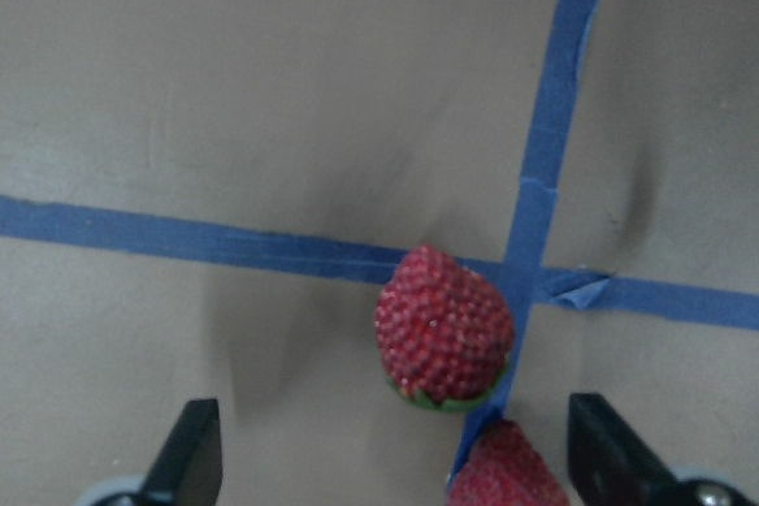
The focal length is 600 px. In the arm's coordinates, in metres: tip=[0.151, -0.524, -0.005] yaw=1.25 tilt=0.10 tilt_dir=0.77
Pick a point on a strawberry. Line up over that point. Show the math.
Strawberry: at (442, 320)
Going straight down, the gripper lands at: (390, 413)
Gap right in the image ~ 0.007 m
Gap up in the image ~ 0.036 m
Image right, in the arm's axes = (cos(yaw), sin(yaw)) = (cos(1.25), sin(1.25)) = (0.315, 0.949)
Image up, in the arm's axes = (-sin(yaw), cos(yaw)) = (-0.949, 0.315)
Move = gap right * image right + gap up * image up = 0.007 * (0.315, 0.949) + 0.036 * (-0.949, 0.315) = (-0.032, 0.018) m
Target = tip + move = (0.151, -0.524) + (-0.032, 0.018) = (0.119, -0.506) m
Distance to move = sqrt((-0.032)**2 + 0.018**2) = 0.037 m
Lined up already (within 0.02 m)? 0.037 >= 0.02, so no
